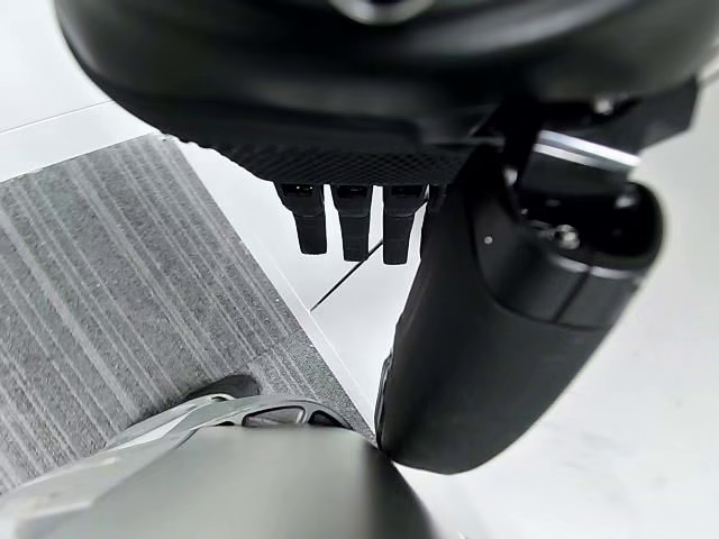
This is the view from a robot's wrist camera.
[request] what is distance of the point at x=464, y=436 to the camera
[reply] 6.5 centimeters
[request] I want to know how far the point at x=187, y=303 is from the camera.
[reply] 54.7 centimeters
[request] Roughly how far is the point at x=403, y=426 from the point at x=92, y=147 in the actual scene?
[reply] 70.9 centimeters
